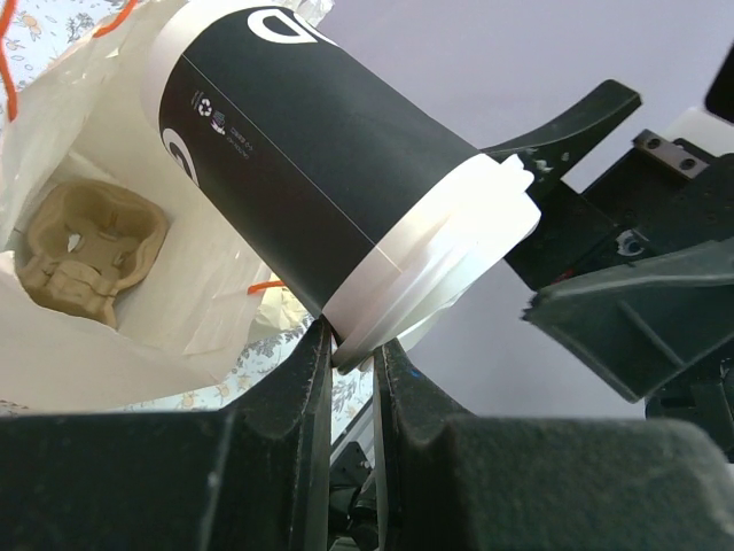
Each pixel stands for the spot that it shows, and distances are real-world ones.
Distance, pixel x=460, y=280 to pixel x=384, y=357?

Around 1.1 inches, point to point.

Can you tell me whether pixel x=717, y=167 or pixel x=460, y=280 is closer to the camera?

Pixel x=460, y=280 is nearer.

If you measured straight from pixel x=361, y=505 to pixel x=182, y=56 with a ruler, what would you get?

Around 19.8 inches, point to point.

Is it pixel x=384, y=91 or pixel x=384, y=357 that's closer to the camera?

Pixel x=384, y=357 sits closer.

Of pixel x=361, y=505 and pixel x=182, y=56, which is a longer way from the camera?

Pixel x=361, y=505, it's more distant.

